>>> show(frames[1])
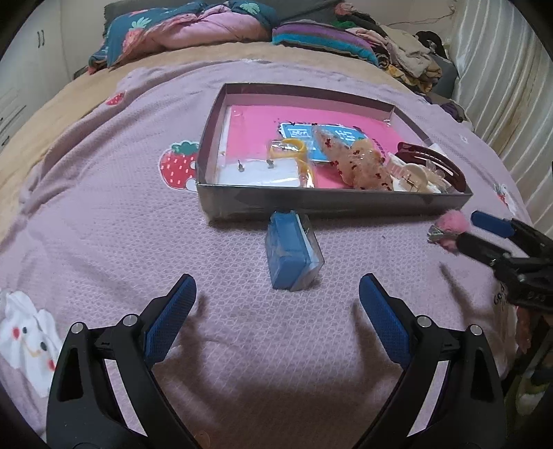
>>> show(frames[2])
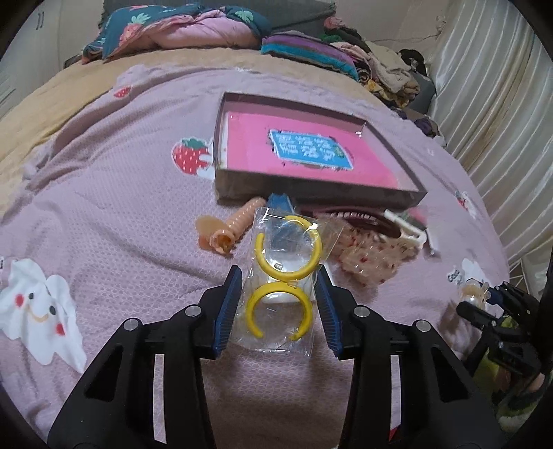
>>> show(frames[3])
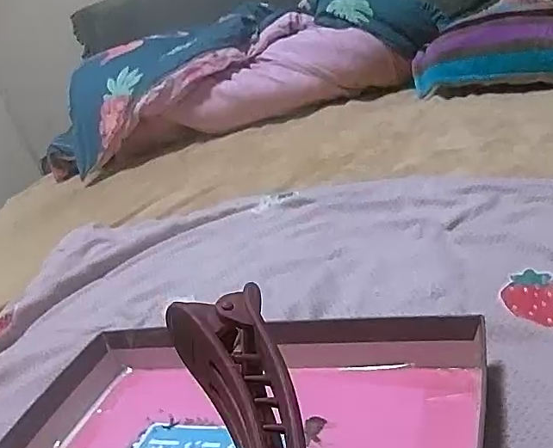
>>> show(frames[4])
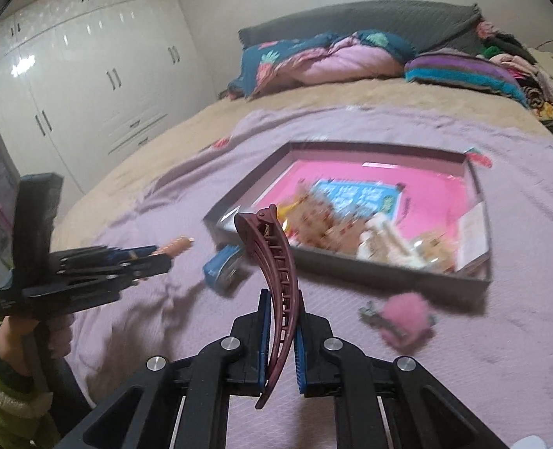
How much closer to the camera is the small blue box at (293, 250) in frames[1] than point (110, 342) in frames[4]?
0.094 m

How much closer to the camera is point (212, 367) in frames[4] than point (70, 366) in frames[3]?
0.325 m

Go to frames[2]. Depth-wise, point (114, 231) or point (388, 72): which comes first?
point (114, 231)

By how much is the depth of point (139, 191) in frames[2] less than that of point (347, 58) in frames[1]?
0.621 m

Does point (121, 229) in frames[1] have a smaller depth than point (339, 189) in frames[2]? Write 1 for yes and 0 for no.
1

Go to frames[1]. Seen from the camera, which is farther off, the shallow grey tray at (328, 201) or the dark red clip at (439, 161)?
the dark red clip

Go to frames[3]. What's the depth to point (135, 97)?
1.269 m

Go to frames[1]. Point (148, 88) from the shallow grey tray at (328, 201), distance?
0.423 m

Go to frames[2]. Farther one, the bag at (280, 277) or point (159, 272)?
point (159, 272)

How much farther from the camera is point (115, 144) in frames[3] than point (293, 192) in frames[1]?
1.200 m

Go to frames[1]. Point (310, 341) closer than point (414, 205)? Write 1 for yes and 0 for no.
1

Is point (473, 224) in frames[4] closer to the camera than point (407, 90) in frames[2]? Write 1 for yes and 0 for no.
1

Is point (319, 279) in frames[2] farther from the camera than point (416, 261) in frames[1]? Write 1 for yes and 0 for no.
0

